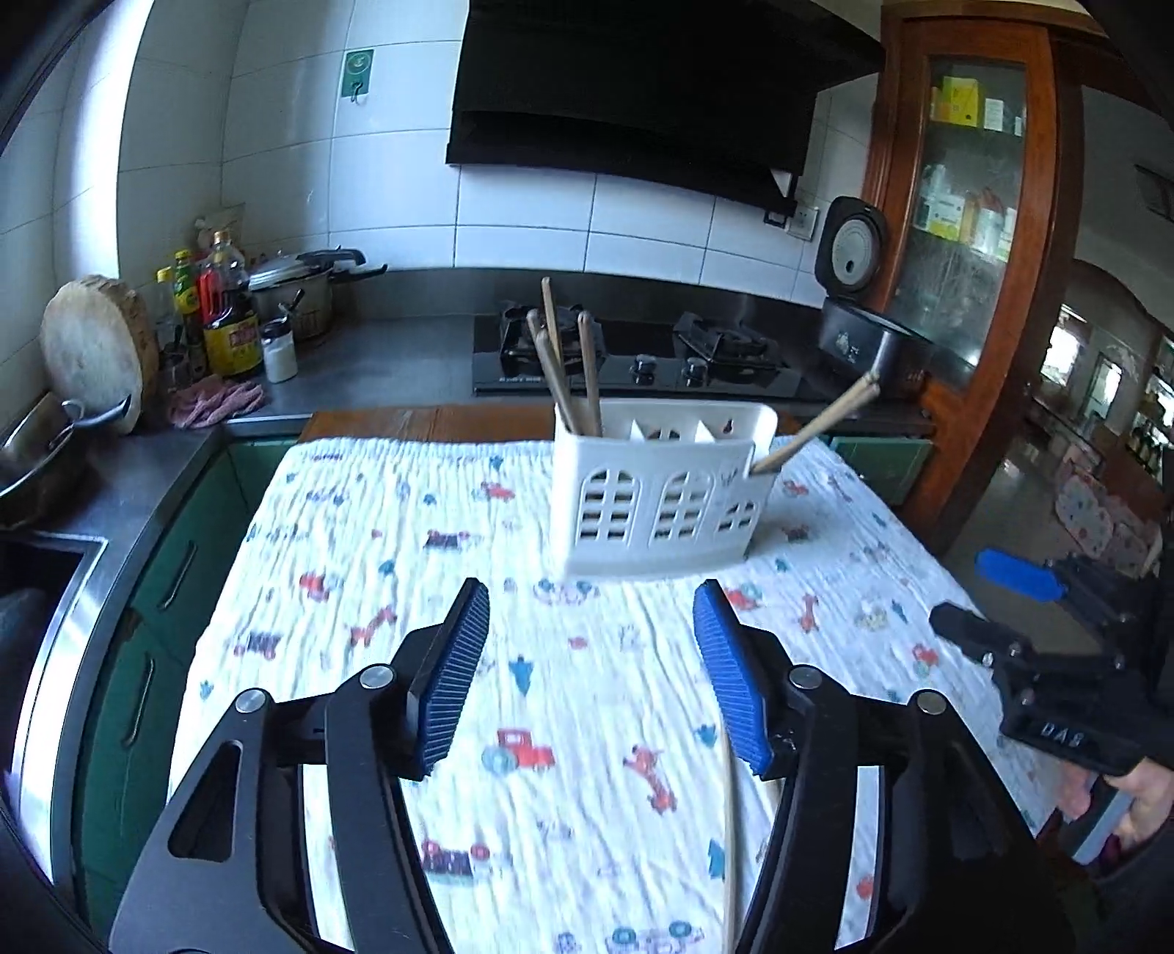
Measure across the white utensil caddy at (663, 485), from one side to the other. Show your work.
Physical span ≈ 15.5 cm
Edges: (662, 576), (664, 400)
Apparent span = sqrt((664 - 662)^2 + (576 - 400)^2) = 176 px
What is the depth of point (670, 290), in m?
1.12
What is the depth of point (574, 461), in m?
0.32
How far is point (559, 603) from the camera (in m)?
0.36
